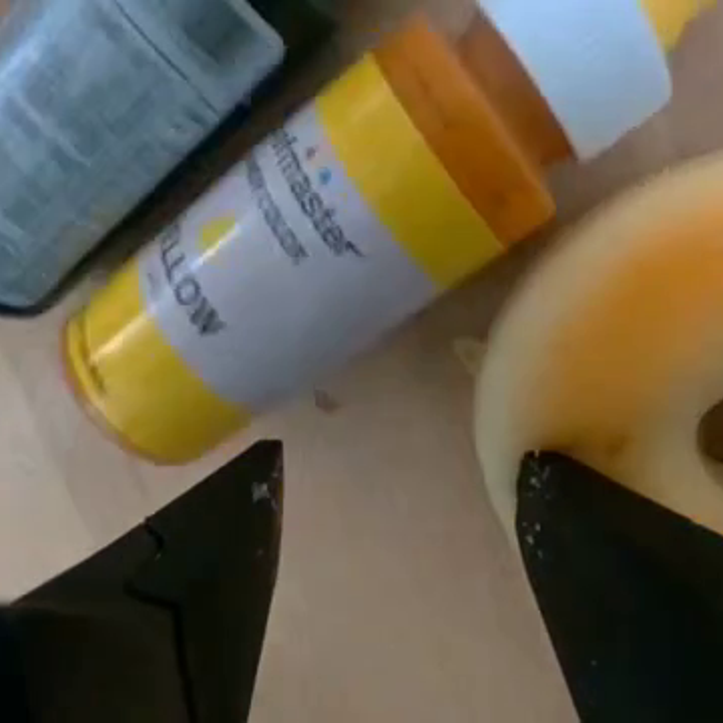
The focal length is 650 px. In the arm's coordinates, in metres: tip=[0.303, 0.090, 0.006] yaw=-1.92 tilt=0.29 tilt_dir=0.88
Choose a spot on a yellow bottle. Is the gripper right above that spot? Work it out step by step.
Yellow bottle: pixel (306, 252)
Where the gripper would land: (424, 430)
Error right in the image: about -0.013 m
Error up in the image: about 0.037 m
Image right, in the arm's axes = (cos(yaw), sin(yaw)) = (cos(-1.92), sin(-1.92)) = (-0.342, -0.940)
Image up, in the arm's axes = (-sin(yaw), cos(yaw)) = (0.940, -0.342)
Move = error right * image right + error up * image up = -0.013 * (-0.342, -0.940) + 0.037 * (0.940, -0.342) = (0.039, 0.000) m
Goal = tip + move = (0.303, 0.090) + (0.039, 0.000) = (0.342, 0.090) m
Distance to move = sqrt(0.039^2 + 0.000^2) = 0.039 m
Lined up (within 0.02 m)? 0.039 >= 0.02, so no
